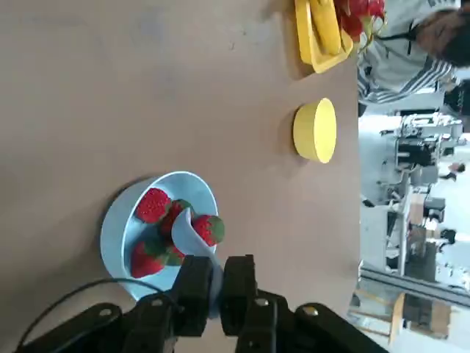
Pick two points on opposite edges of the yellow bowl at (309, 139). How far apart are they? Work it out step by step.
Real size: about 9.8 cm
Opposite edges: (314, 104), (314, 159)
Size in pixels = 159 - 104 = 55 px
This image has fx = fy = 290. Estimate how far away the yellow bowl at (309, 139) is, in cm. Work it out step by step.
Depth = focal length * real size / size in pixels = 290 * 9.8 / 55 = 51.7 cm
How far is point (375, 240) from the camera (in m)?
2.69
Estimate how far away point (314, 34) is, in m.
0.55
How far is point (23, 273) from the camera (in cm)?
20.0
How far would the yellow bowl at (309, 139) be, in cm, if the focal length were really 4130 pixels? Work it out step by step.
Depth = focal length * real size / size in pixels = 4130 * 9.8 / 55 = 735.9 cm
